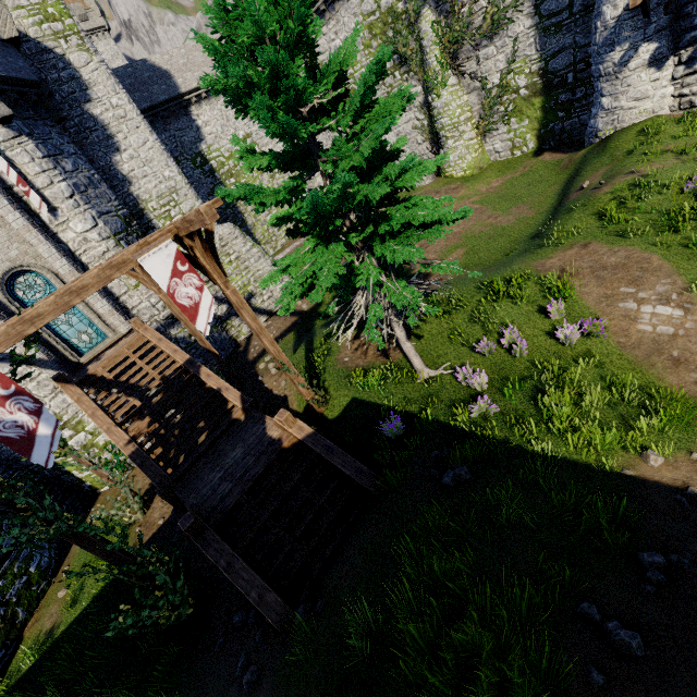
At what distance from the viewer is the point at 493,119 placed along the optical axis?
22.3m

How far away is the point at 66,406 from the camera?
569 inches

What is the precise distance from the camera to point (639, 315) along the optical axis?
29.8ft

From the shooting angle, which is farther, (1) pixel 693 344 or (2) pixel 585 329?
(2) pixel 585 329

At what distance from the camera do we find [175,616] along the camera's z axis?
8328 mm

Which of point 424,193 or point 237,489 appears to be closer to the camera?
point 237,489

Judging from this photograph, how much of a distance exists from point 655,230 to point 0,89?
22.7 meters

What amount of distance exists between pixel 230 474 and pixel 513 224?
16.9 m

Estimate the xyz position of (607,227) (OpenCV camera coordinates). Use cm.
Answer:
(892, -419, 1202)

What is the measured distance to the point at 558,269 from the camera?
11.4 m

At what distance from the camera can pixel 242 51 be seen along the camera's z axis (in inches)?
252

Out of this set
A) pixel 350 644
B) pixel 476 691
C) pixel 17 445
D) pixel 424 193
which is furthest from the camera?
pixel 424 193

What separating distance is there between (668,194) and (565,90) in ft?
39.2

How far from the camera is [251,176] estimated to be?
30.8 m

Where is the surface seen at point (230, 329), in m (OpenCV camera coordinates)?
(-7.08, -1.14, 20.88)

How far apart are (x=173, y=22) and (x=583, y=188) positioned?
93281 millimetres

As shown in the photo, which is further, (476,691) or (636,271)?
(636,271)

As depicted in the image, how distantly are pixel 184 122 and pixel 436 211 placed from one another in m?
28.7

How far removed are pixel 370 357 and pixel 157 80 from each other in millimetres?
27137

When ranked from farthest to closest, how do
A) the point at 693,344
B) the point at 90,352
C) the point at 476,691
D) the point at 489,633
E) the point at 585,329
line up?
the point at 90,352, the point at 585,329, the point at 693,344, the point at 489,633, the point at 476,691

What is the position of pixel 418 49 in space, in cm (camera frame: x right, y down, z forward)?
(444, -1890, 2203)

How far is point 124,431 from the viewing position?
426 inches

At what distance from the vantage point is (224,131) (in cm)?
2889
